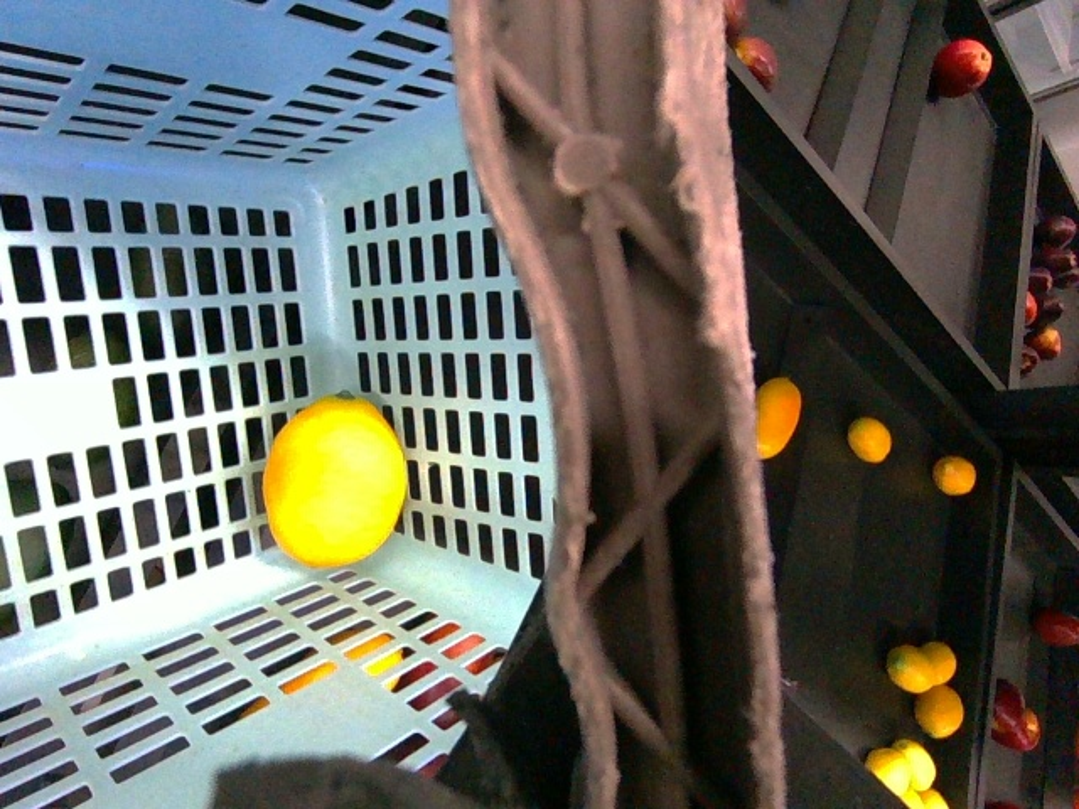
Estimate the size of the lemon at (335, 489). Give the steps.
Real size ≈ 7.8 cm
Edge pixels: (335, 396), (335, 567)
Apparent size = 567 − 396 = 171 px
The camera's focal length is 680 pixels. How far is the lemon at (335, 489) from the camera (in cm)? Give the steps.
Depth = focal length × real size ÷ apparent size = 680 × 7.8 ÷ 171 = 31.0 cm
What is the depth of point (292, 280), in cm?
33.0
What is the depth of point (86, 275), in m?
0.26
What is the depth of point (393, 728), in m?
0.23
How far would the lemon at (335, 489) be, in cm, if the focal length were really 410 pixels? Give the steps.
Depth = focal length × real size ÷ apparent size = 410 × 7.8 ÷ 171 = 18.7 cm
